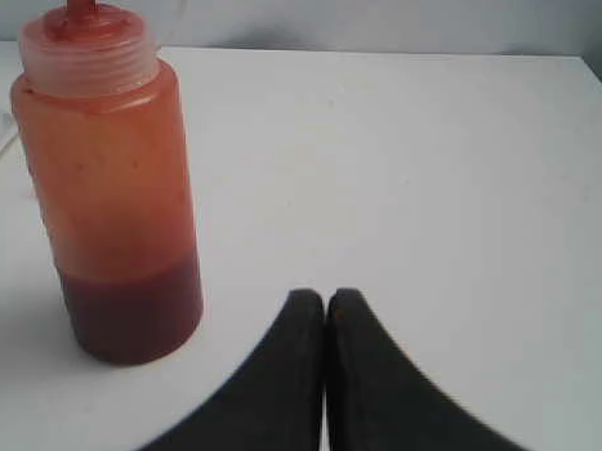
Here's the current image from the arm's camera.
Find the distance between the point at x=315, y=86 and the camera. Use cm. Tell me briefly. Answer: About 62.4 centimetres.
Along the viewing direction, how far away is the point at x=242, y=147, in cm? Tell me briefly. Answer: Close to 52.2 centimetres.
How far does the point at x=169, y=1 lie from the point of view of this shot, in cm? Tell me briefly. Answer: 67.6 centimetres, roughly.
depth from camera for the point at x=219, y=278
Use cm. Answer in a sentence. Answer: Its depth is about 39.0 centimetres.
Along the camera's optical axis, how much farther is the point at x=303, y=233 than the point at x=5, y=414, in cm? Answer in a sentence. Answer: It's 11.5 centimetres deeper.
